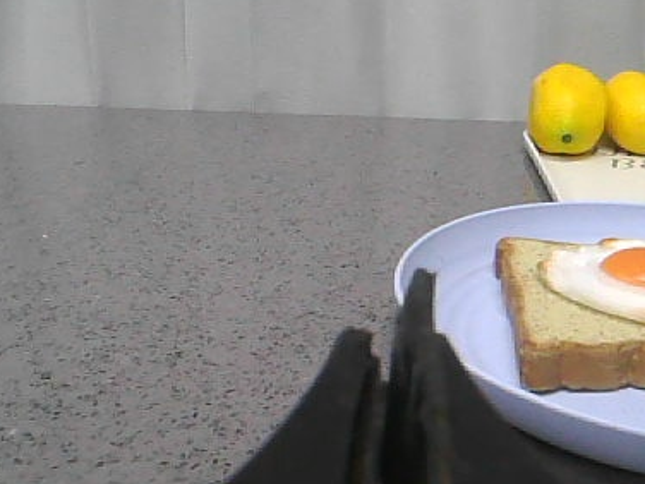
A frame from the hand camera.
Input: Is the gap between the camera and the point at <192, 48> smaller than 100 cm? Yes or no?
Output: yes
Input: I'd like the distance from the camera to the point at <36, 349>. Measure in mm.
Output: Close to 366 mm.
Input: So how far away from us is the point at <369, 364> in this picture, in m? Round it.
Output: About 0.11 m.
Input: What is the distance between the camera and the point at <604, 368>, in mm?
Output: It's roughly 308 mm from the lens.
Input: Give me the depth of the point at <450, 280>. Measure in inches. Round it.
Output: 15 in from the camera.
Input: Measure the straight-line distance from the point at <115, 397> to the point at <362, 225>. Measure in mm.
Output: I get 213 mm.
